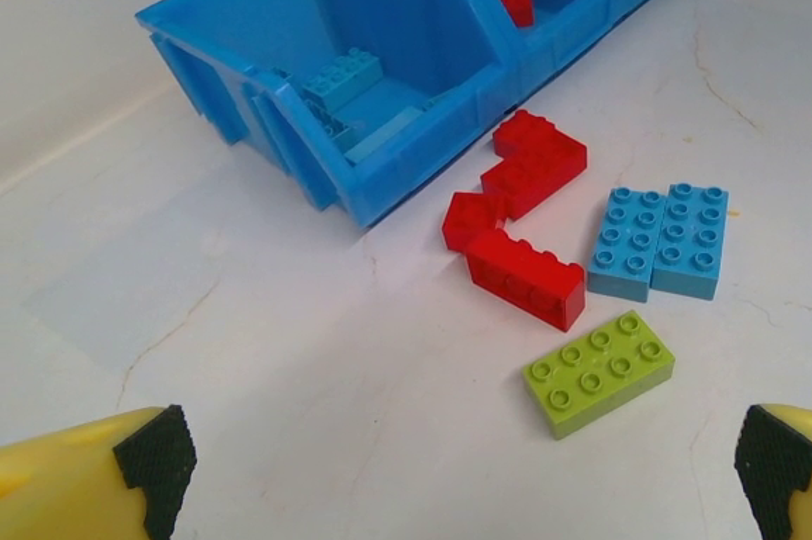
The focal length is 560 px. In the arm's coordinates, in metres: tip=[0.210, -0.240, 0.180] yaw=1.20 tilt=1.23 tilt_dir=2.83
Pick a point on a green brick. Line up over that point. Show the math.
Green brick: at (598, 373)
Going straight down, the gripper lands: below the image
Error right in the image ~ 0.040 m
Error up in the image ~ 0.088 m
Image right, in the arm's axes = (cos(yaw), sin(yaw)) = (cos(1.20), sin(1.20)) = (0.362, 0.932)
Image up, in the arm's axes = (-sin(yaw), cos(yaw)) = (-0.932, 0.362)
Move = error right * image right + error up * image up = 0.040 * (0.362, 0.932) + 0.088 * (-0.932, 0.362) = (-0.068, 0.069) m
Goal = tip + move = (0.210, -0.240) + (-0.068, 0.069) = (0.142, -0.171) m
Length of the move = sqrt((-0.068)**2 + 0.069**2) = 0.097 m
Lined up before the move (within 0.02 m)? 0.097 >= 0.02, so no
